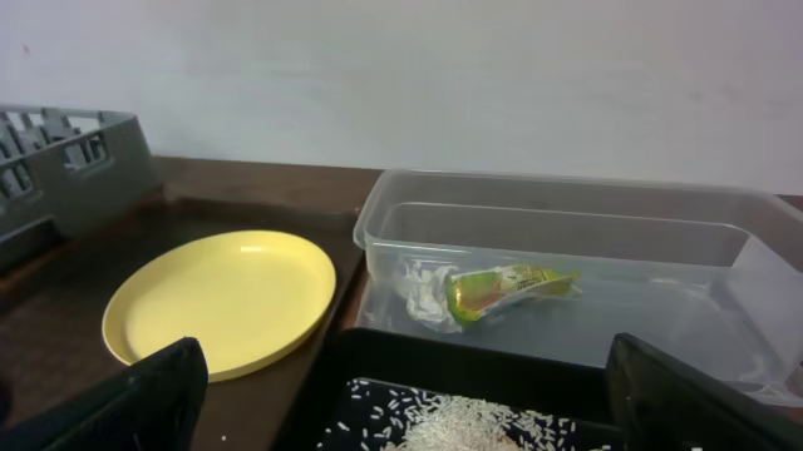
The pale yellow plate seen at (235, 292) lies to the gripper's left.
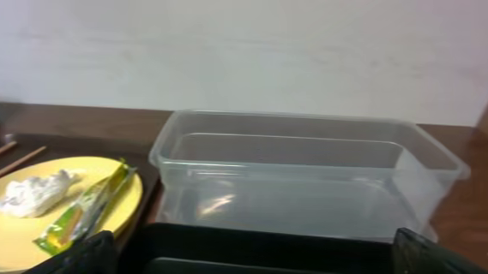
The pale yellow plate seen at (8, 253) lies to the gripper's left.
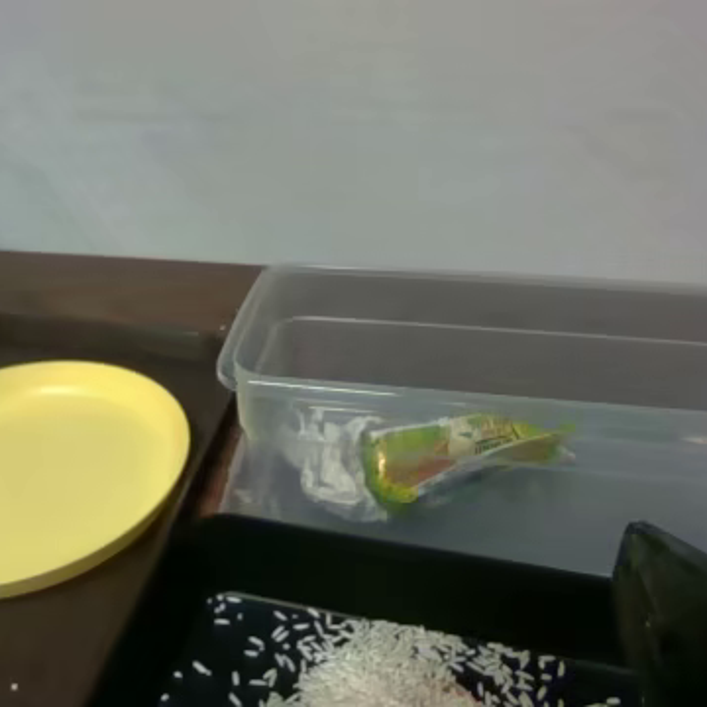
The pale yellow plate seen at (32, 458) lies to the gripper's left.
